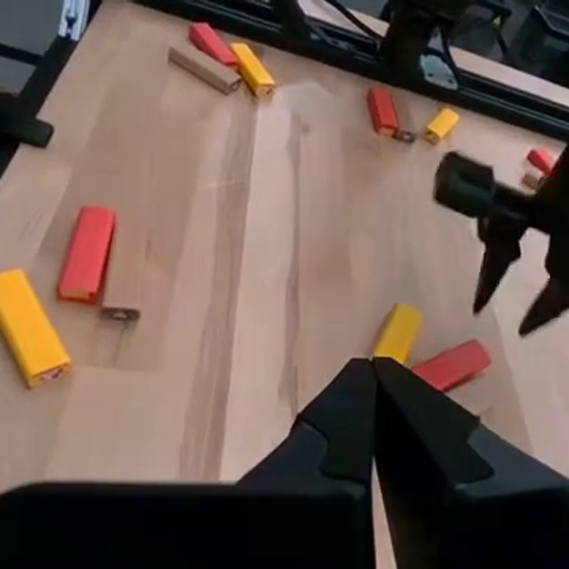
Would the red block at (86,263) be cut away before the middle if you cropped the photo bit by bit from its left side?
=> yes
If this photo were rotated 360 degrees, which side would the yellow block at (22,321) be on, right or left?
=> left
